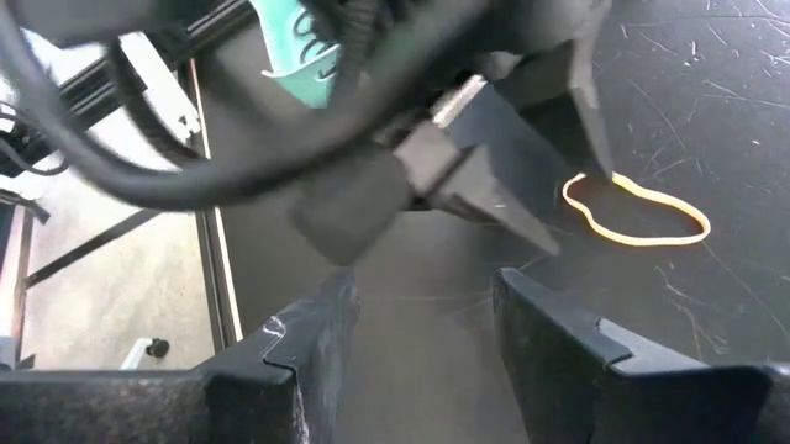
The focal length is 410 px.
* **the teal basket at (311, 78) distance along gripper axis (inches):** 8.9
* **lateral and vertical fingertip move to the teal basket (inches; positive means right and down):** [-2.9, -2.0]
